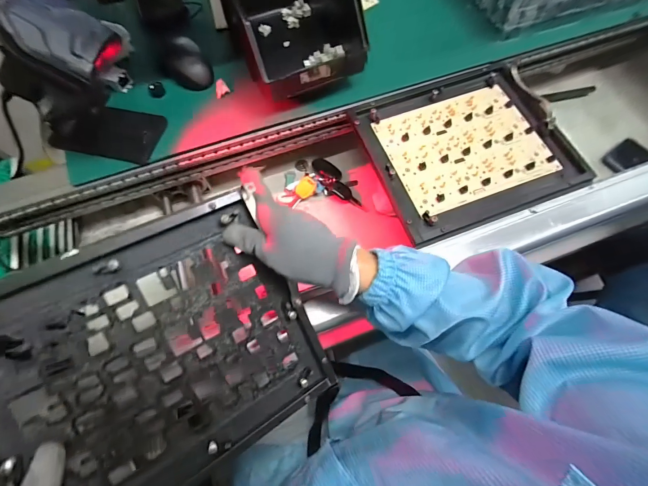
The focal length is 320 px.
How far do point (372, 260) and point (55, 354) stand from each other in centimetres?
28.0

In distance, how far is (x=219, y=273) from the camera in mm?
319

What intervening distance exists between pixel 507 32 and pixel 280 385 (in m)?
0.642

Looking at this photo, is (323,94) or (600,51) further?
(600,51)

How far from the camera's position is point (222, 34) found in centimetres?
53.4

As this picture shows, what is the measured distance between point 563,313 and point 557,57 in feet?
1.748

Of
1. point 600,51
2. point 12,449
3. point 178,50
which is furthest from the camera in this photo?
point 600,51

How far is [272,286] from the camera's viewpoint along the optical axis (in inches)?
13.27

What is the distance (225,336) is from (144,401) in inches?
3.38

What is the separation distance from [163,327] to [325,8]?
1.831 ft

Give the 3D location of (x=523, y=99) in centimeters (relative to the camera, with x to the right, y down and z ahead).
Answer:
(30.8, -22.1, 49.0)

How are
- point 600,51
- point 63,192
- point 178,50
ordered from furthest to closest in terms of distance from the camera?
point 600,51
point 178,50
point 63,192

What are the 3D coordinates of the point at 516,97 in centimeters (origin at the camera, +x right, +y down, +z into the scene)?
(29.8, -22.5, 49.1)

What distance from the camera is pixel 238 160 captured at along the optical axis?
1.612 ft

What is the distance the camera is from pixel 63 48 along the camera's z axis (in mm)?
299

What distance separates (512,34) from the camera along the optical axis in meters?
0.528

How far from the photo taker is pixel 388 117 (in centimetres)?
47.2

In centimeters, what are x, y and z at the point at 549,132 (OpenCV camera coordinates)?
(32.8, -16.0, 46.1)

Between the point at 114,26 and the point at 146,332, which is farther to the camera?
the point at 114,26

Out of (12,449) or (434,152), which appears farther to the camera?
(434,152)

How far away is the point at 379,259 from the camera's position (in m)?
0.296

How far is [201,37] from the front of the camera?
0.529m

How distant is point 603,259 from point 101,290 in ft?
2.831
